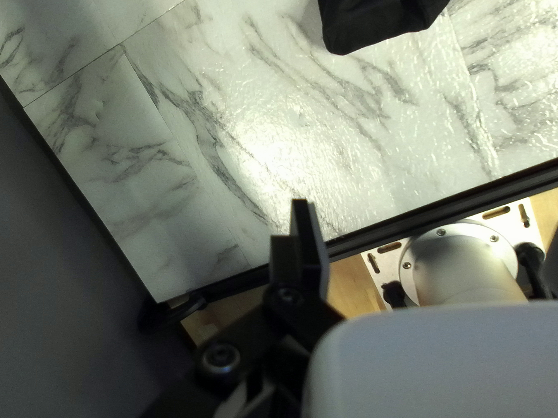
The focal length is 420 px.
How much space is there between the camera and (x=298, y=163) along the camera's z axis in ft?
1.571

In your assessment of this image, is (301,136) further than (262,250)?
No

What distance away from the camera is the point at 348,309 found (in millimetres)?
554

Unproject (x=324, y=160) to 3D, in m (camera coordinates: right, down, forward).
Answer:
(0.051, -0.054, 0.473)

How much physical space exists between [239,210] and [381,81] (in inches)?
8.52

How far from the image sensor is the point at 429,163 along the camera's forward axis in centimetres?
45.8

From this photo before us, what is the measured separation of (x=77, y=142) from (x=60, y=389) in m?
0.287

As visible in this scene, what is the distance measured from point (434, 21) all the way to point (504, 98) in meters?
0.108

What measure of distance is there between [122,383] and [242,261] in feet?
0.702

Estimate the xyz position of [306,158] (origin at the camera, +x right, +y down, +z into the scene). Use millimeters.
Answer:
(31, -56, 476)

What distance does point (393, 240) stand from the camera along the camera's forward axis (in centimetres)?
48.6

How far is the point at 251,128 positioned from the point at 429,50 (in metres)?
0.194

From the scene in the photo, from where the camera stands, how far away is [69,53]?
464mm

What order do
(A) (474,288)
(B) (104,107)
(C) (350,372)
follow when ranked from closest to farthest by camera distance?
(C) (350,372)
(A) (474,288)
(B) (104,107)

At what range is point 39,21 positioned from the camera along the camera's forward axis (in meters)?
0.454

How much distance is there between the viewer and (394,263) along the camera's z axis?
1.681 feet

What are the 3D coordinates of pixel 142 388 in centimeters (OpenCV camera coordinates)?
(-18.1, 23.8, 53.8)

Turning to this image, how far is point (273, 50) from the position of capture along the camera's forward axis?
433mm

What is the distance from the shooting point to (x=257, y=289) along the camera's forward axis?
54.9 cm

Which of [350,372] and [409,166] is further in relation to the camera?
[409,166]

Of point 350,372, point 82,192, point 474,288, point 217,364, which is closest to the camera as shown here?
point 350,372

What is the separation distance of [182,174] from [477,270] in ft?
1.096

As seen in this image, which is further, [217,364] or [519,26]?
[519,26]
